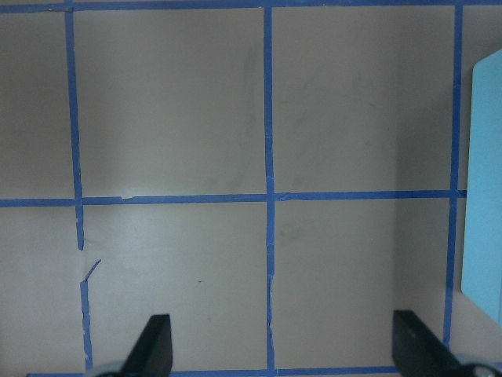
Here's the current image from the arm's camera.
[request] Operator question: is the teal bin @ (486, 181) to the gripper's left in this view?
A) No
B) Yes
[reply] A)
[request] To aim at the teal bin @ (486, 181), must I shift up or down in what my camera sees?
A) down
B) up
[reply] B)
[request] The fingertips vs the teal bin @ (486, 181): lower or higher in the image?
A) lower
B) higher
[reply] A)
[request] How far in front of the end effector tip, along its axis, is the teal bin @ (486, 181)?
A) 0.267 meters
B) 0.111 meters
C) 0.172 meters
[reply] A)
